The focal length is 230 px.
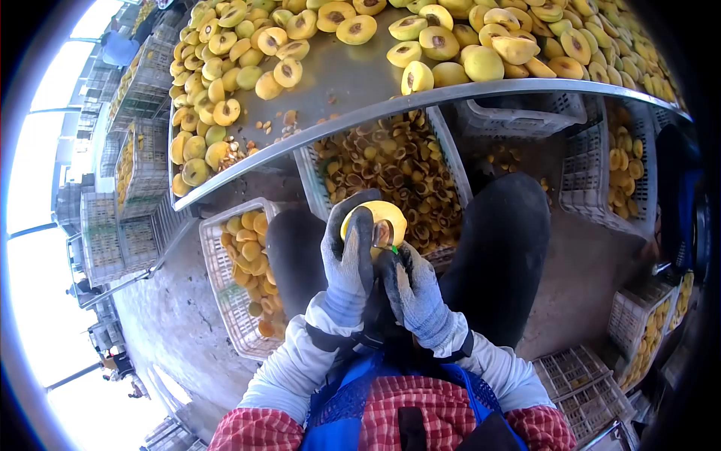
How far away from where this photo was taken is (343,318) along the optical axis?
254 mm

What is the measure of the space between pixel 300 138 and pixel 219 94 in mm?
303

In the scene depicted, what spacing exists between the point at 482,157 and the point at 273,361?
75.6cm

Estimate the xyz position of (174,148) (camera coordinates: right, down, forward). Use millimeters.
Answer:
(-454, -211, 405)

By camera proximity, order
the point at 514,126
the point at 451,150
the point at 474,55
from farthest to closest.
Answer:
the point at 514,126 → the point at 451,150 → the point at 474,55

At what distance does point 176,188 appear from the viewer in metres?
0.44

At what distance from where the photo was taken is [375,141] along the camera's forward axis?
0.52 m

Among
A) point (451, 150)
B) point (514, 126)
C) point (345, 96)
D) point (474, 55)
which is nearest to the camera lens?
point (474, 55)

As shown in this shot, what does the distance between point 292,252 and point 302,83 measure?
335mm

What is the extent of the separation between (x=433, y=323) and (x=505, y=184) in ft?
0.66

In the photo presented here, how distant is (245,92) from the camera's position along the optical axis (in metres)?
0.43

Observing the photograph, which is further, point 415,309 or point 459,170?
point 459,170

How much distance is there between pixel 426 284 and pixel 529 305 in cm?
19.2

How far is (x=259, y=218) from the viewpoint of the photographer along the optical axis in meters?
0.65

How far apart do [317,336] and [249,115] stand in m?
0.46

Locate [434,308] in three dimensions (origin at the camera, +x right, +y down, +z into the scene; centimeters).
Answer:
(8.6, 8.5, 24.1)

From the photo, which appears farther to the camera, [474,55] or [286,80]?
[286,80]

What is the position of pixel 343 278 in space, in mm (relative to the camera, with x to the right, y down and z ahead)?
(-16, 47, 238)

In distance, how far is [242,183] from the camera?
929 mm

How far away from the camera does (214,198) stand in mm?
985

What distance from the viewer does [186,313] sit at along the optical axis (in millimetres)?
1272

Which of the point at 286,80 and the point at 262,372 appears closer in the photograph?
the point at 262,372

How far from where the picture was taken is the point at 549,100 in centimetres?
43.1
